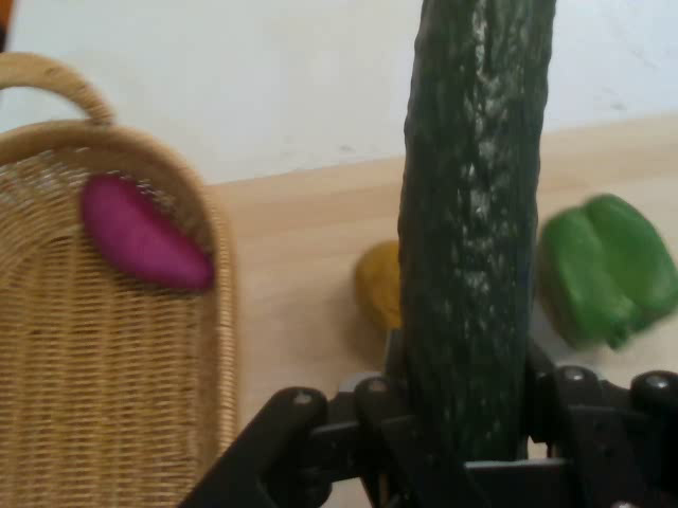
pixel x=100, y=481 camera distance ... 39.9 cm
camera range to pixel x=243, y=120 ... 48.3 cm
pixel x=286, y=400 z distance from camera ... 13.4 cm
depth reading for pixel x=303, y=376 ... 40.8 cm
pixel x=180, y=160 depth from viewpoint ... 40.4 cm
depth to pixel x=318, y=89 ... 48.2 cm
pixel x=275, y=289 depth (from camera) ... 43.2 cm
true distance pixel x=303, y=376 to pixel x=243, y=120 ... 20.1 cm
